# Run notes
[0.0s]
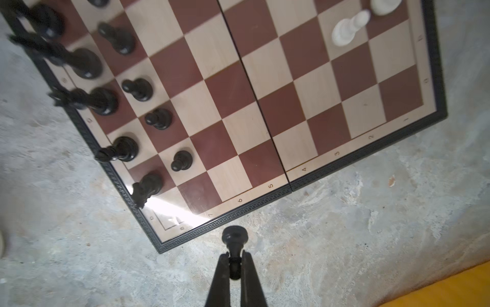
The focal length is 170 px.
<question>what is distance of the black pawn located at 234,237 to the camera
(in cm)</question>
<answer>10.0 cm.</answer>
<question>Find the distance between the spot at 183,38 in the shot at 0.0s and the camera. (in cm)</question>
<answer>12.9 cm.</answer>
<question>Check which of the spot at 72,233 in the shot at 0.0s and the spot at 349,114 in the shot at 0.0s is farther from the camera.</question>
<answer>The spot at 72,233 in the shot at 0.0s.</answer>
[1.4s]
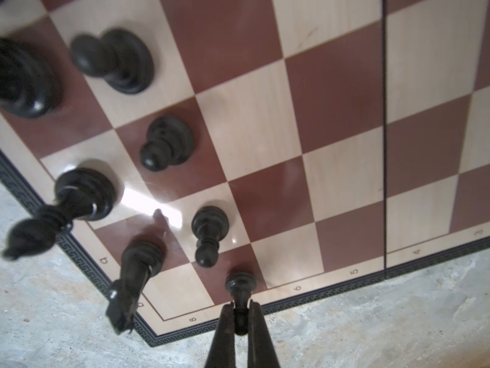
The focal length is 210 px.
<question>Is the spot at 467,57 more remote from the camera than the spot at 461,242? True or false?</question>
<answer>False.</answer>
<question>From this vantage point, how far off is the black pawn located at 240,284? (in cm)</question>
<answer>9.7 cm.</answer>
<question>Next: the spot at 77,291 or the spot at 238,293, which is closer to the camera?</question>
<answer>The spot at 238,293.</answer>
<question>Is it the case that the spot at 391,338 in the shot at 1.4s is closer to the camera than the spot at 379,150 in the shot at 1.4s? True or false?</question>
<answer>False.</answer>
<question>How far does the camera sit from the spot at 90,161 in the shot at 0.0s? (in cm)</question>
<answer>16.7 cm.</answer>
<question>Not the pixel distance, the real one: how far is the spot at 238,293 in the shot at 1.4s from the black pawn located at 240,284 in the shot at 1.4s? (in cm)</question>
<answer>0.4 cm.</answer>
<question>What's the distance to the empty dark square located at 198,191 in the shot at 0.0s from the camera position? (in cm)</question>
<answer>15.8 cm.</answer>
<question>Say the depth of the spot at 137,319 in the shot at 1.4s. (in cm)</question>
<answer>11.1 cm.</answer>
